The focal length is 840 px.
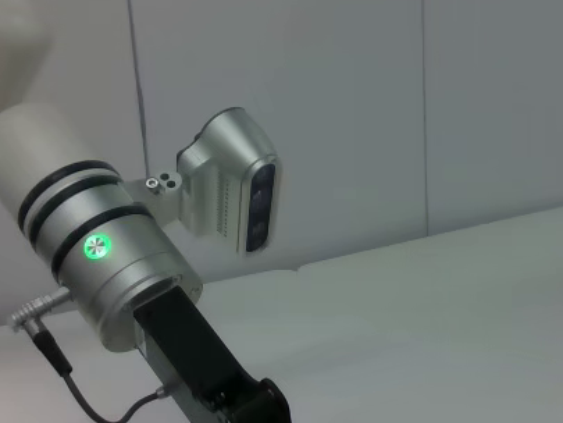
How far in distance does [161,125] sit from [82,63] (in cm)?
10.7

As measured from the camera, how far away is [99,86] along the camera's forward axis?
0.909 meters

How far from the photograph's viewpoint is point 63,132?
0.484m

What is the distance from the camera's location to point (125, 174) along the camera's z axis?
94.5 centimetres

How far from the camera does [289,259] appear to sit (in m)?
1.063

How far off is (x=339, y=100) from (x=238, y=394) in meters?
0.700

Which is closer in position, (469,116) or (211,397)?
(211,397)

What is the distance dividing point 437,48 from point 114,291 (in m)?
0.773

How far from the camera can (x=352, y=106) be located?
3.469 ft

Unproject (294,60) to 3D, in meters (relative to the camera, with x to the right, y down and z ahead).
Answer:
(0.015, -0.179, 1.006)

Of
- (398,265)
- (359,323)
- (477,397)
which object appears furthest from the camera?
(398,265)

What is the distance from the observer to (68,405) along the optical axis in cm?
69.2

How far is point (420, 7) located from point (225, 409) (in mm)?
801

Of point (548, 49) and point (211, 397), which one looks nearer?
point (211, 397)

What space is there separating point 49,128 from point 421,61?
0.701m

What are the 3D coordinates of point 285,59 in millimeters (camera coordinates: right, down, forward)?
(5, -180, 1000)

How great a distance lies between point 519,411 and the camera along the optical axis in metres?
0.608

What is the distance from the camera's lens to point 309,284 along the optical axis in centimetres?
96.2

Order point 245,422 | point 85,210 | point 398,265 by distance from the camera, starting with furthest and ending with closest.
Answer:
point 398,265 → point 85,210 → point 245,422

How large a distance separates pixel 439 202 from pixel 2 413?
0.669 meters

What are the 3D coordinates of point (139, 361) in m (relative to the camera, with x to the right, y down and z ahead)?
(-0.127, 0.135, 0.770)

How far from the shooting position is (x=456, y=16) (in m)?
1.103

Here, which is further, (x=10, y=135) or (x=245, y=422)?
(x=10, y=135)
